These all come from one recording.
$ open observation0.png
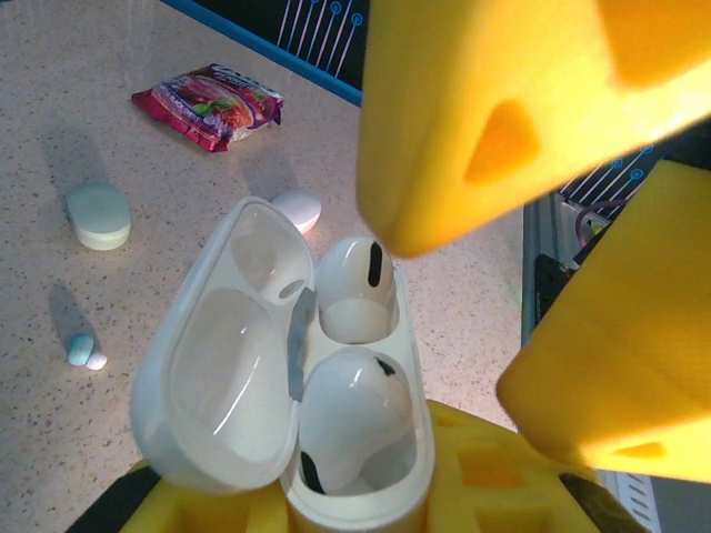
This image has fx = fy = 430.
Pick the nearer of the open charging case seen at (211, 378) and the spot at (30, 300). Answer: open charging case seen at (211, 378)
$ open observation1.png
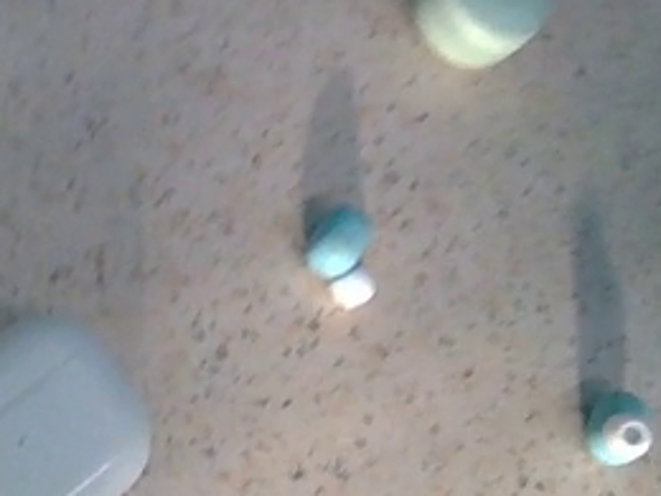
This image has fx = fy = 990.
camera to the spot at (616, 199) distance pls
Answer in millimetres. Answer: 349
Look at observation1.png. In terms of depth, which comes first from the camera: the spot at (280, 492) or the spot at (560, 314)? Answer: spot at (280, 492)
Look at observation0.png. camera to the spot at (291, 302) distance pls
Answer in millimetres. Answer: 75
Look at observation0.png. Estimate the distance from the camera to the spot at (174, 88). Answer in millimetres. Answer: 451
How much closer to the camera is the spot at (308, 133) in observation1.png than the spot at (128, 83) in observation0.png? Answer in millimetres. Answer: 196
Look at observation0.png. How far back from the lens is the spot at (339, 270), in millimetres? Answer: 78
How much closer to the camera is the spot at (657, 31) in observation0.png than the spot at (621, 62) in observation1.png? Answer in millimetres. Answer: 351
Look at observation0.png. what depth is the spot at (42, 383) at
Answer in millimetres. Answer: 264
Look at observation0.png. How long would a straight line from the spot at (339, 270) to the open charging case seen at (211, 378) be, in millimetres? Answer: 32
